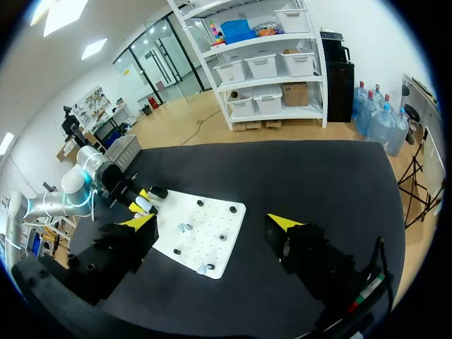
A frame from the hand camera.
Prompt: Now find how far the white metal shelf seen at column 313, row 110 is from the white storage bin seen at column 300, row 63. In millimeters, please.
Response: 577mm.

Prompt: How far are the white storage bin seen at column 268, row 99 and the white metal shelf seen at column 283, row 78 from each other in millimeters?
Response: 297mm.

